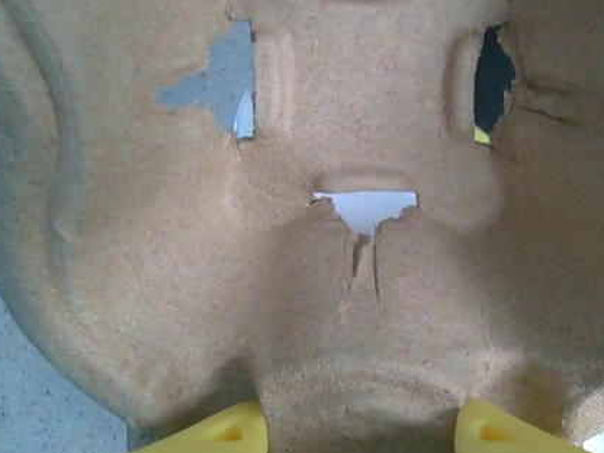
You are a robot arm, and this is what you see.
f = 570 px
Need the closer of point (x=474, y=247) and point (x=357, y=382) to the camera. point (x=357, y=382)
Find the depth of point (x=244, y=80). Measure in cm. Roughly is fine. 51
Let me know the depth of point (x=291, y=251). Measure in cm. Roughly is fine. 11
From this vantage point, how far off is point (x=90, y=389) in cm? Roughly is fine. 9
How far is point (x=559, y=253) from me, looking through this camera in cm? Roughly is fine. 9
